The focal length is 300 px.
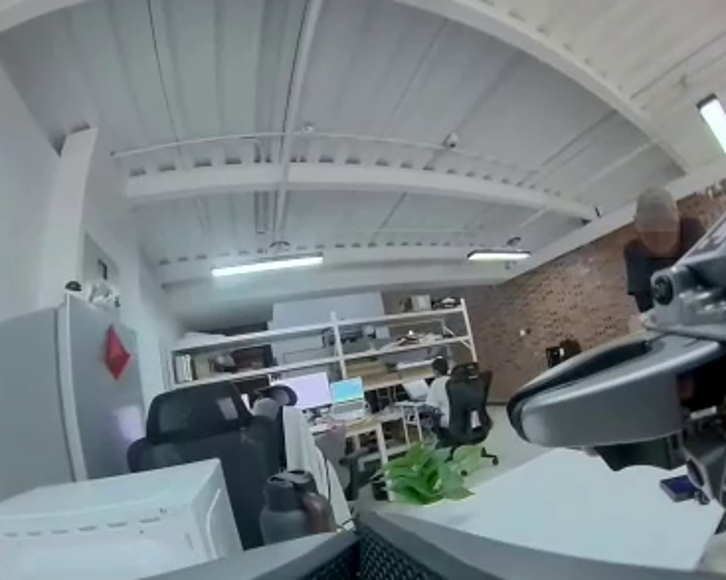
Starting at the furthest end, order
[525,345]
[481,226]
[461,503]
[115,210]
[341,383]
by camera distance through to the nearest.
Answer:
1. [525,345]
2. [481,226]
3. [341,383]
4. [115,210]
5. [461,503]

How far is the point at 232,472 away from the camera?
0.828 meters

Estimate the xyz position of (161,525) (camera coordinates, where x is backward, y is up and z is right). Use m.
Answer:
(-0.237, -0.265, -0.245)

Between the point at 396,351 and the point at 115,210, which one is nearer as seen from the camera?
the point at 115,210

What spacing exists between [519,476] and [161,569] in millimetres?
925

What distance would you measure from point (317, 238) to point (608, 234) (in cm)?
422.1

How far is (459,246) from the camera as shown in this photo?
4903 mm

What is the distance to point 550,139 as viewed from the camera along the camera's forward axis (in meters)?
2.642

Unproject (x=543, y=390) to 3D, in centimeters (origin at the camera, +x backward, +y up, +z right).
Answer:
(-13.2, -4.7, 9.2)

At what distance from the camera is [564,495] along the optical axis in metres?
0.534

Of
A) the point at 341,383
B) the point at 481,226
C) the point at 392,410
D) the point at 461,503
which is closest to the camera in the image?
the point at 461,503

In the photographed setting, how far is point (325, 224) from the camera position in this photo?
3585mm

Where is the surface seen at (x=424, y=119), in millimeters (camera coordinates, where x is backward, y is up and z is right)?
(-2327, 1373, 479)

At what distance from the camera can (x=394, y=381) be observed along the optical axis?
366.0 cm

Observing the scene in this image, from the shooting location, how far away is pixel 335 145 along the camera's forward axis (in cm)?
242.3

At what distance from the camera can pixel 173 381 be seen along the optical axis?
2.825 meters

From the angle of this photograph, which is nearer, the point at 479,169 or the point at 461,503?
the point at 461,503

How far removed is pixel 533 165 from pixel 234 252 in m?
3.564

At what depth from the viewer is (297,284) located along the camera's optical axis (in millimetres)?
4199

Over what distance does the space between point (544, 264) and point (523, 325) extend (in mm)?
1165

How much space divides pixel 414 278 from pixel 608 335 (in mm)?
3203

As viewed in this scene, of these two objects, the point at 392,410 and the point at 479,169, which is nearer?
the point at 479,169

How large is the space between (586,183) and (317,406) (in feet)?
14.057
